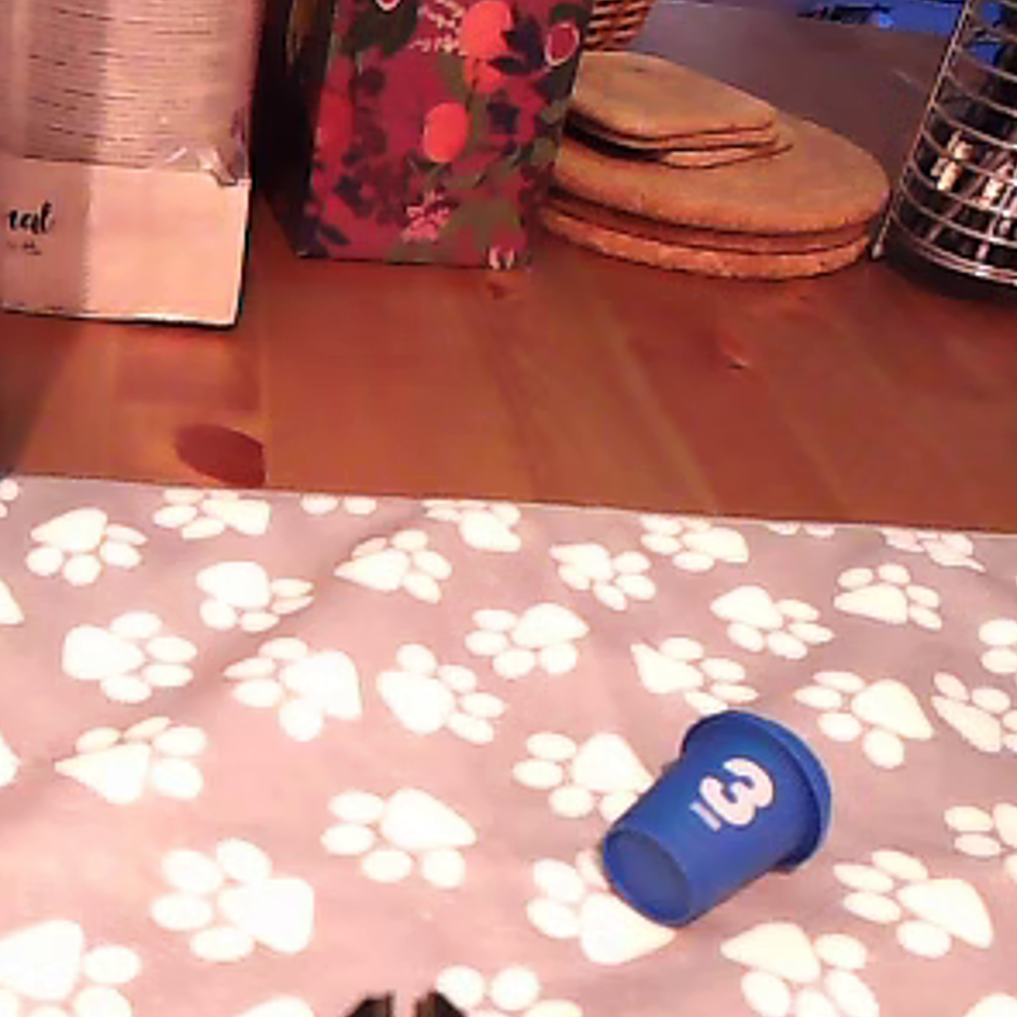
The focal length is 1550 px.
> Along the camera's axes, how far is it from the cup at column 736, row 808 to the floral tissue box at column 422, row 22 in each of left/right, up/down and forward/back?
47mm left / 221mm up / 182mm forward.
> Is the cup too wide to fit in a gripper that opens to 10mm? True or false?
True.
